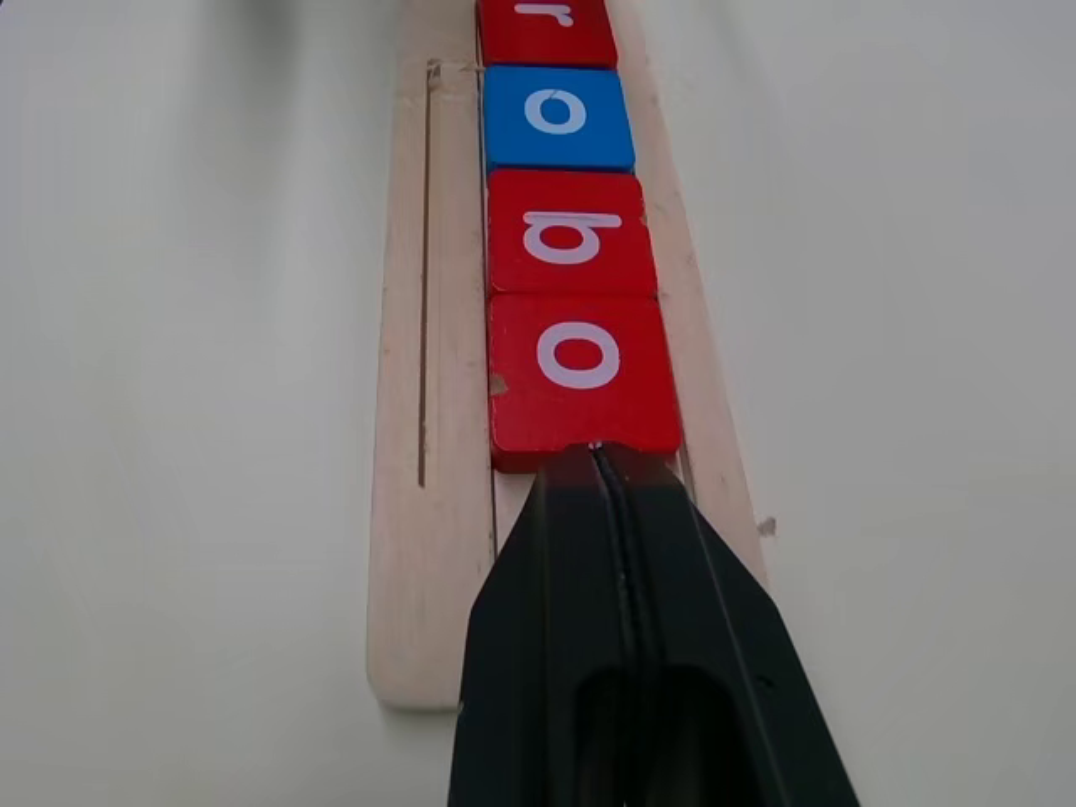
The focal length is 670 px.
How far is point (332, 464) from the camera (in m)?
0.118
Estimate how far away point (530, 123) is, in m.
0.145
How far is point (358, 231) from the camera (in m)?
0.141
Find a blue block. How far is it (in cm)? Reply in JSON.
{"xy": [550, 118], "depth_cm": 14.6}
